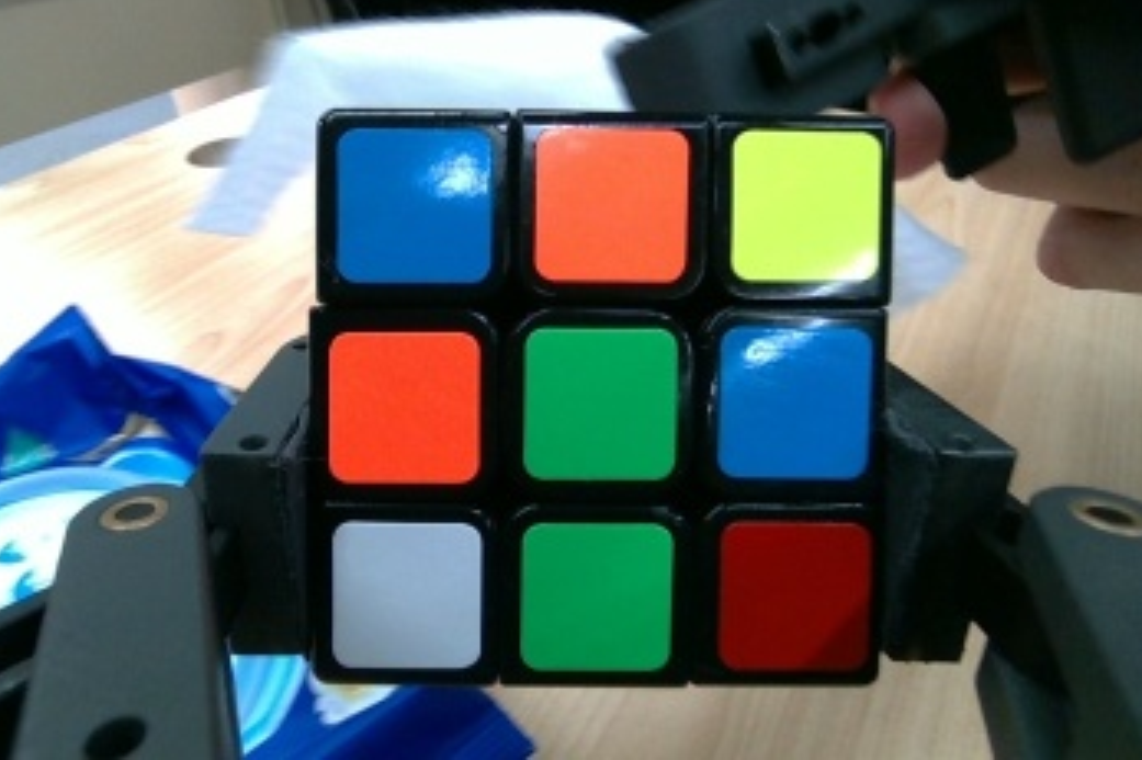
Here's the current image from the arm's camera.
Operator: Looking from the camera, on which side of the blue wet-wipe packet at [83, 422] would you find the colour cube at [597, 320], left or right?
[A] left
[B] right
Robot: [B]
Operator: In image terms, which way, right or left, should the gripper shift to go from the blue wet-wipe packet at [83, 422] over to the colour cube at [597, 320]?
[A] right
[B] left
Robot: [A]
